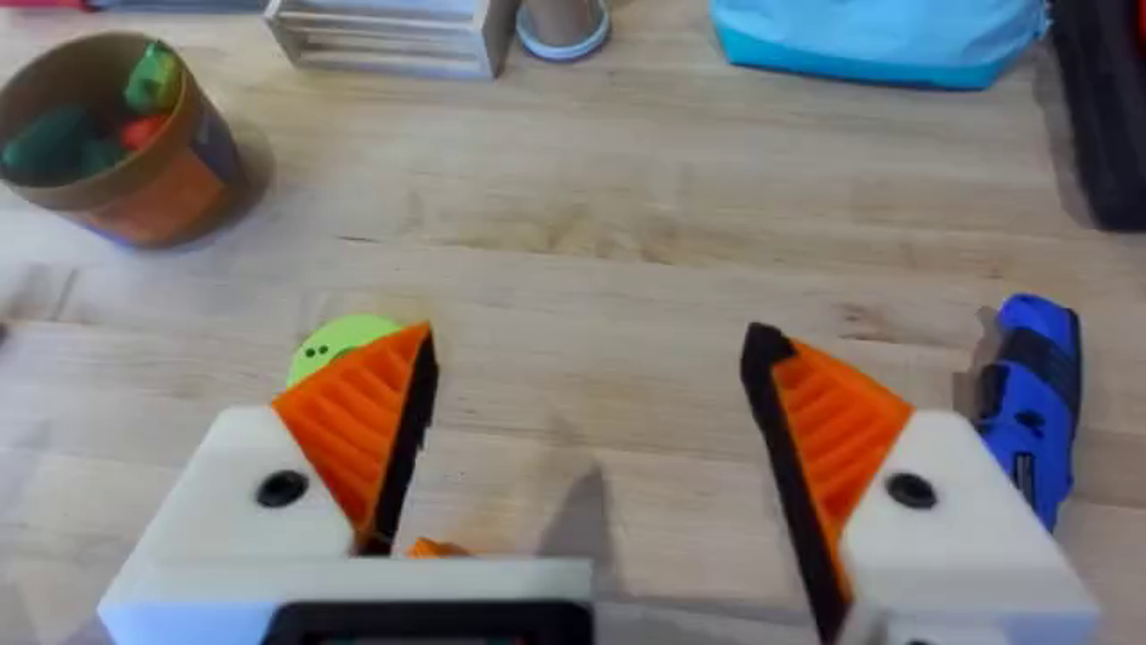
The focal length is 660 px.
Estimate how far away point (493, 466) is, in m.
0.42
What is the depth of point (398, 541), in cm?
40.4
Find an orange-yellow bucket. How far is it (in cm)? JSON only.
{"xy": [162, 197], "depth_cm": 44.8}
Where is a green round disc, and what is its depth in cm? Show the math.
Position in the image: (344, 325)
Endpoints: (292, 363), (381, 317)
Size in the image = sqrt((381 - 292)**2 + (363 - 317)**2) = 100 px
True size ~ 6.6 cm
Distance from the camera = focal length * true size / size in the image = 660 * 6.6 / 100 = 43.6 cm
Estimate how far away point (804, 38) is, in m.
0.51
